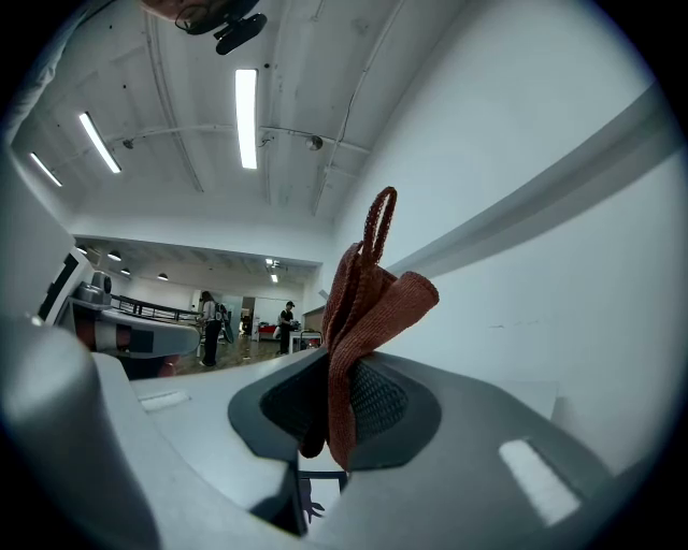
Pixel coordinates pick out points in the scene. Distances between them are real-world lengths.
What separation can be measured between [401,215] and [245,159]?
181.2 centimetres

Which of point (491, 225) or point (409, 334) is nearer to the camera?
point (491, 225)

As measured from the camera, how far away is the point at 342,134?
56.94 inches

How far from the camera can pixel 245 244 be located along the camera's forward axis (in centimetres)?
241.7

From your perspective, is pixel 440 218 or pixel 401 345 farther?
pixel 401 345

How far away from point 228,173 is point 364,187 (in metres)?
2.265

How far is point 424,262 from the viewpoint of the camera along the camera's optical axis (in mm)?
1037

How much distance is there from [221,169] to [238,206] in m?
0.710

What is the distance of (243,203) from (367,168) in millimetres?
2251

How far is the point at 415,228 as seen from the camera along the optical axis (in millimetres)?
948

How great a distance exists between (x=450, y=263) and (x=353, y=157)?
1.724 metres

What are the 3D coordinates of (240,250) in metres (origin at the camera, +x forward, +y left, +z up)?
(2.363, 1.638, 0.323)

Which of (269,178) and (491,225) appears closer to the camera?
(491,225)

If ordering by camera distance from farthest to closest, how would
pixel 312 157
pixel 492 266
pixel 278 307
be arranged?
pixel 278 307
pixel 312 157
pixel 492 266

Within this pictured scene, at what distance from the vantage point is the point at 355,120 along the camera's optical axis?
1.333m

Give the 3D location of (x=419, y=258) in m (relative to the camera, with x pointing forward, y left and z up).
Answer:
(1.025, -0.518, 0.084)

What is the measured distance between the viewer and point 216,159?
1.835m

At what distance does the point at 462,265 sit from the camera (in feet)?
2.488

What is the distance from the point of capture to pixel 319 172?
7.108 ft

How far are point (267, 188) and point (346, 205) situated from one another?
52.83 inches

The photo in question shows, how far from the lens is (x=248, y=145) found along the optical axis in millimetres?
1336

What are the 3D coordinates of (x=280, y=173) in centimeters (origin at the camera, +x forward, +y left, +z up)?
(211.1, 91.6, 144.0)

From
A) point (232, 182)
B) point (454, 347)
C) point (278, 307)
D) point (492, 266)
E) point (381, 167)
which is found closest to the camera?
point (492, 266)
